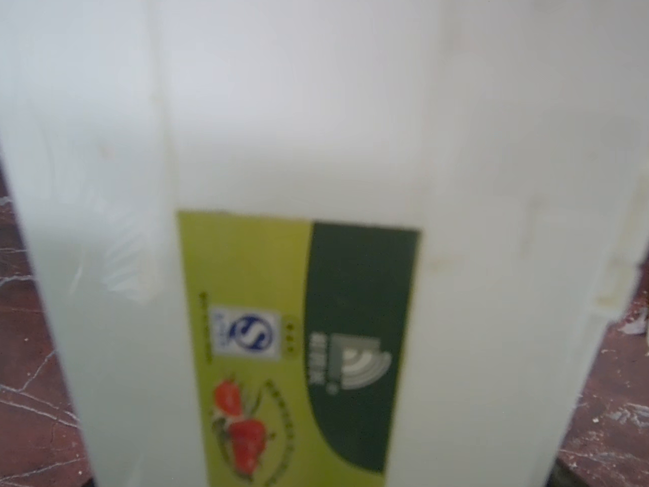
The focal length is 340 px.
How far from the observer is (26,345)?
16.0 cm

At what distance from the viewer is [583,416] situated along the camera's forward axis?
0.562 ft

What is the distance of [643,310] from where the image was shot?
152 mm

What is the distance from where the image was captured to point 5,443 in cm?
18.0

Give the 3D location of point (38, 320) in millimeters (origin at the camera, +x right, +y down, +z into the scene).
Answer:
(-129, 33, 156)

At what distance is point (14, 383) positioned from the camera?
0.167 meters

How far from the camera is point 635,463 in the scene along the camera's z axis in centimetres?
18.2

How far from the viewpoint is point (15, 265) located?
14.7cm

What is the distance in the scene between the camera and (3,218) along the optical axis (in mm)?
141

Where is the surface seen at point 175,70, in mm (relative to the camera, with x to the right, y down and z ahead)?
(-19, -20, 44)

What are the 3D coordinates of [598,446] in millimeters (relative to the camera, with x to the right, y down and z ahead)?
(149, 103, 178)

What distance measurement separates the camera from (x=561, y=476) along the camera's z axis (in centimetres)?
6.8
